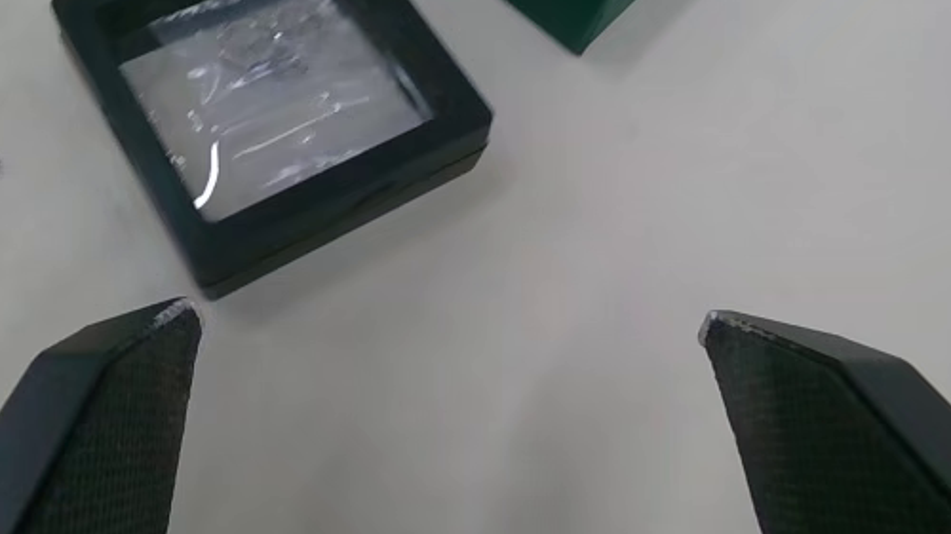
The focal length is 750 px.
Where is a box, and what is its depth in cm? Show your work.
Position in the image: (282, 101)
Edge pixels: (126, 153), (412, 7)
Size in pixels = sqrt((412 - 126)^2 + (153 - 7)^2) = 321 px
Real size ≈ 6.7 cm
Distance from the camera = focal length * real size / size in pixels = 750 * 6.7 / 321 = 15.7 cm
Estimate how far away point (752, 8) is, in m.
0.189
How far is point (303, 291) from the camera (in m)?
0.147
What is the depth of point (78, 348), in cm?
7.5
